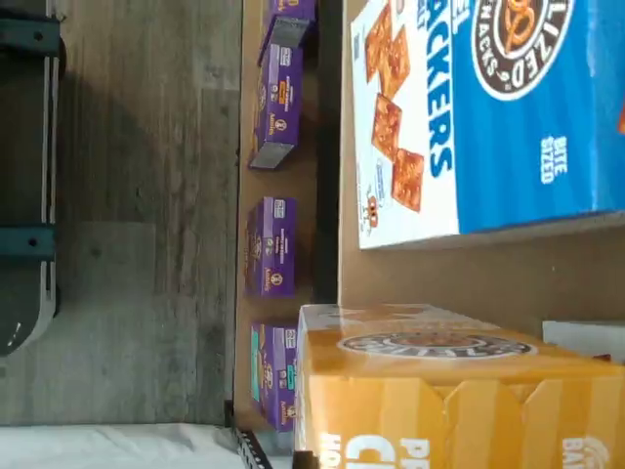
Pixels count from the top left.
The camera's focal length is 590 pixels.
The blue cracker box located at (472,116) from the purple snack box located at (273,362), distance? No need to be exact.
Around 62 cm, point to point.

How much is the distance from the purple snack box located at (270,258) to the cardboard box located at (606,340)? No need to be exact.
Somewhere around 52 cm.

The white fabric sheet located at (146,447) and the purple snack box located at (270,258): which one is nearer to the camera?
The purple snack box is in front.

